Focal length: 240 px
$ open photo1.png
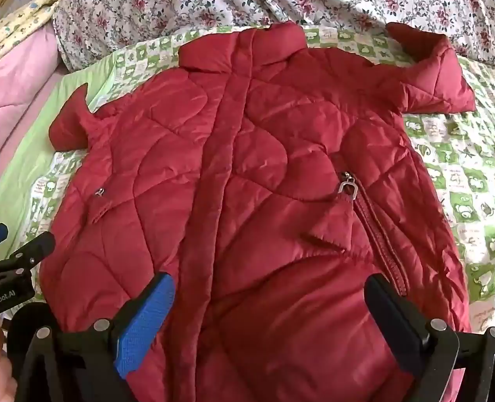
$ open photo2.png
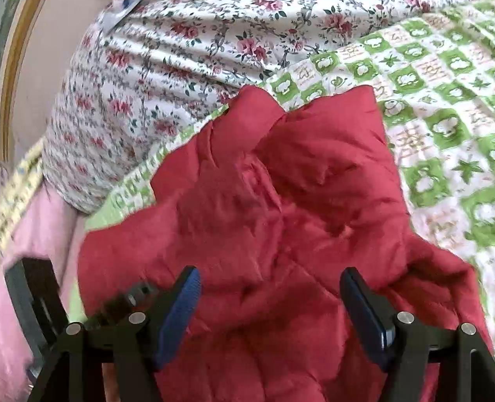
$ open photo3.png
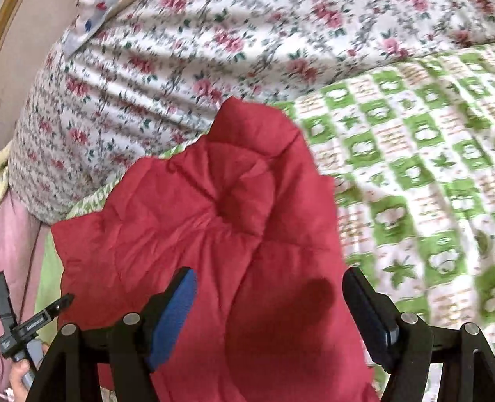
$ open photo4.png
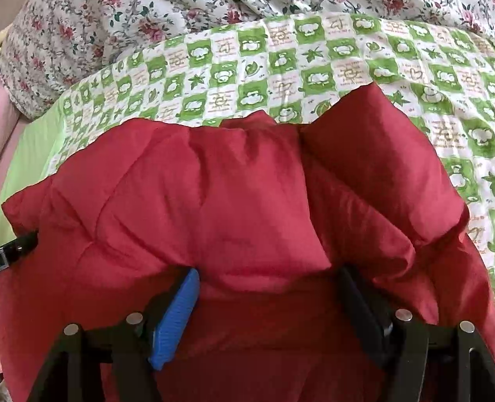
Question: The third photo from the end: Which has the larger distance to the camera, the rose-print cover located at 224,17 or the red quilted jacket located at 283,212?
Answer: The rose-print cover.

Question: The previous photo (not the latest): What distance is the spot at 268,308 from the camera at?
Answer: About 13.2 centimetres.

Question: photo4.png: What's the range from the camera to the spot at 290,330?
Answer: About 8.9 centimetres.

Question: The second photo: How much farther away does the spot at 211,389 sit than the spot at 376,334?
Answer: About 9.3 centimetres.

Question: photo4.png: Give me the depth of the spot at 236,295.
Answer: About 10.8 centimetres.

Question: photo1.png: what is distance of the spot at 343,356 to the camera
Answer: About 11.4 centimetres.

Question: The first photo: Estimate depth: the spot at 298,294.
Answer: About 15.6 centimetres.

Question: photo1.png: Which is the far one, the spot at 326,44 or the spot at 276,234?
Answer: The spot at 326,44.

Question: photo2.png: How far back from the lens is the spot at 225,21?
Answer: About 28.4 centimetres.

